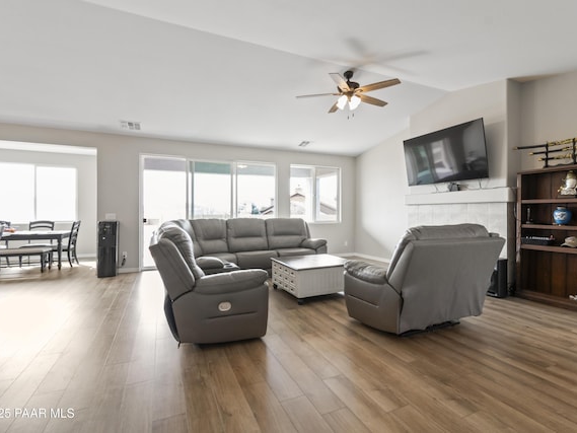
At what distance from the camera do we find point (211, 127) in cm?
565

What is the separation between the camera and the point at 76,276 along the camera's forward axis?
5.38m

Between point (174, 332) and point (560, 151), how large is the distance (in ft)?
16.9

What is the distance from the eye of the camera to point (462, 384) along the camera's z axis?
1.93 m

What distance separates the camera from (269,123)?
18.4 feet

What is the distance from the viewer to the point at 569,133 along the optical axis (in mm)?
3832

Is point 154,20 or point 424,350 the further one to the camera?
point 154,20

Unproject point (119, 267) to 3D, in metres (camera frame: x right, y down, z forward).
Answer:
(-3.25, 0.98, 5.78)

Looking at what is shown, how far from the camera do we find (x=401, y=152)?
21.0 ft

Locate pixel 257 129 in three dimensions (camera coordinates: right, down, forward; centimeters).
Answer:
(-61, -172, 585)

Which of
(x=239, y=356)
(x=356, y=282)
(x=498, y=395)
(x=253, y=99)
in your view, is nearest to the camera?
(x=498, y=395)

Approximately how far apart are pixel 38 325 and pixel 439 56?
5.37 meters

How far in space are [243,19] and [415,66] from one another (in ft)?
7.58

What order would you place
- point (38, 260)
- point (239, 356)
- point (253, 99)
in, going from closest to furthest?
point (239, 356) → point (253, 99) → point (38, 260)

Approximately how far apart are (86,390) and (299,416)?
1382 mm

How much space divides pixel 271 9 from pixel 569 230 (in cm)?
453

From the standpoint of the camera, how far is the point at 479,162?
4317mm

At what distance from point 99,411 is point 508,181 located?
520 cm

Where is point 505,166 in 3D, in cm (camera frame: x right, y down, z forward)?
(316, -72, 419)

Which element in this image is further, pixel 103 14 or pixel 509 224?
pixel 509 224

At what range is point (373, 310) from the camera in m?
2.74

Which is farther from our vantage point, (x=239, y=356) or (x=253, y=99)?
(x=253, y=99)

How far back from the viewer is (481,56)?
3.52 metres
